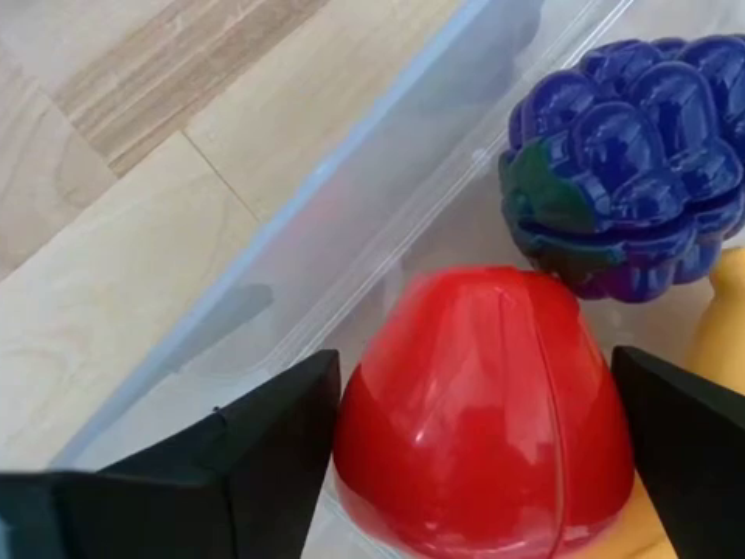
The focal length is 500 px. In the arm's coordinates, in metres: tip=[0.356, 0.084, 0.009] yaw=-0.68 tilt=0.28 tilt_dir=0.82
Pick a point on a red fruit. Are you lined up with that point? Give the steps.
Red fruit: at (478, 418)
Spot straight below the gripper: (475, 367)
Offset right in the image ≈ -0.003 m
Offset up in the image ≈ 0.000 m
Image right, in the arm's axes = (cos(yaw), sin(yaw)) = (cos(-0.68), sin(-0.68)) = (0.778, -0.629)
Image up, in the arm's axes = (-sin(yaw), cos(yaw)) = (0.629, 0.778)
Move = offset right × image right + offset up × image up = -0.003 × (0.778, -0.629) + 0.000 × (0.629, 0.778) = (-0.002, 0.002) m
New position = tip + move = (0.356, 0.084) + (-0.002, 0.002) = (0.354, 0.086) m
Distance to move = √((-0.002)² + 0.002²) = 0.003 m
Lined up (within 0.02 m)? 0.003 < 0.02, so yes
